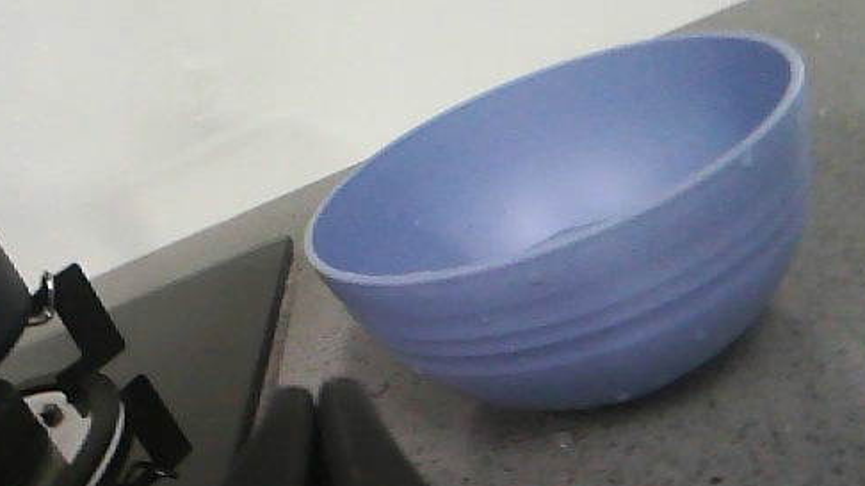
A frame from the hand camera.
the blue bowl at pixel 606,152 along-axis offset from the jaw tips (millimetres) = 208
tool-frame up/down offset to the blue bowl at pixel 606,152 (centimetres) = down by 2
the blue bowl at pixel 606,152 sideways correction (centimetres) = right by 11
